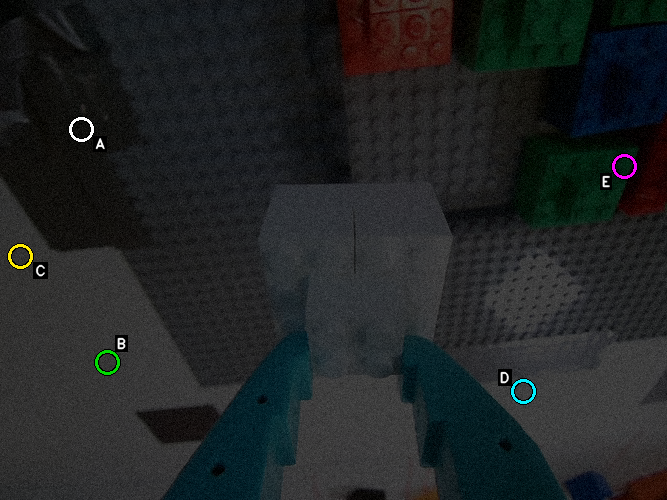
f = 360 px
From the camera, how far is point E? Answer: 5.0 inches
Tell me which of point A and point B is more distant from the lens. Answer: Point B
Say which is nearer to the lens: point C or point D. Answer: Point C
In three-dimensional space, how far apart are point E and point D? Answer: 7.2 inches
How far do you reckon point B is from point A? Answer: 5.7 inches
